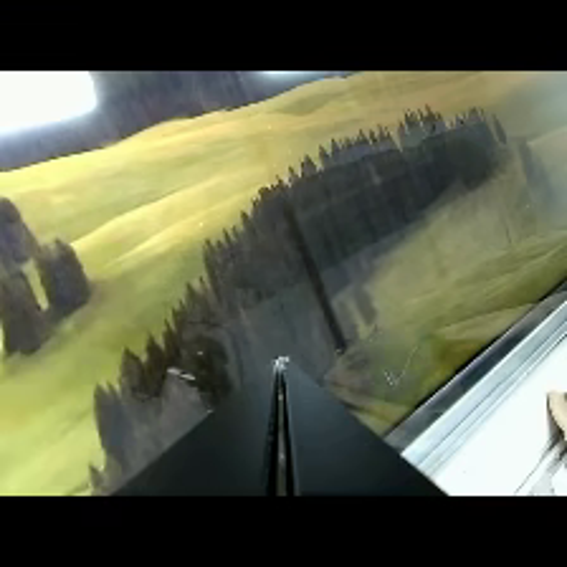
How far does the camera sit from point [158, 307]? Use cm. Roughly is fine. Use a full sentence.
Point [158, 307] lies at roughly 43 cm from the camera.
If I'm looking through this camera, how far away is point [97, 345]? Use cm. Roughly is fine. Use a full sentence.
The camera is separated from point [97, 345] by 40 cm.
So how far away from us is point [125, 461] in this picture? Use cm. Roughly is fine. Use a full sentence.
Looking through the camera, point [125, 461] is about 40 cm away.
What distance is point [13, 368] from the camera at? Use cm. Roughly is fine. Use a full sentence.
Seen from the camera, point [13, 368] lies at a depth of 37 cm.
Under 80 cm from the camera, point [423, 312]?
Yes
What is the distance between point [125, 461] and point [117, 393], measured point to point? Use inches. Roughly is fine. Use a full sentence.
The distance separating point [125, 461] and point [117, 393] is roughly 2 in.
